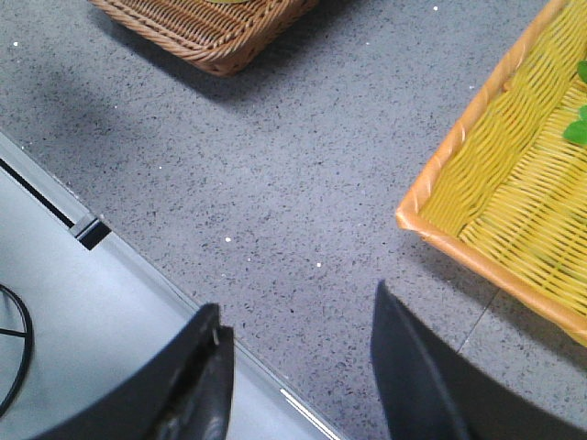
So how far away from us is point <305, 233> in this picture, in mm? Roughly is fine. 347
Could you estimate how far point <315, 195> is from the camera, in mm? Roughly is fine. 363
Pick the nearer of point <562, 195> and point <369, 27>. point <562, 195>
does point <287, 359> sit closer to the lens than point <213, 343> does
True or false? False.
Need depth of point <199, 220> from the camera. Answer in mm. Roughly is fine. 360
